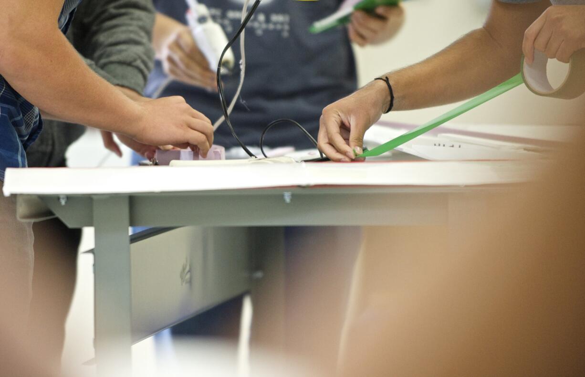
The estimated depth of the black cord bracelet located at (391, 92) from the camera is 63.3 in.
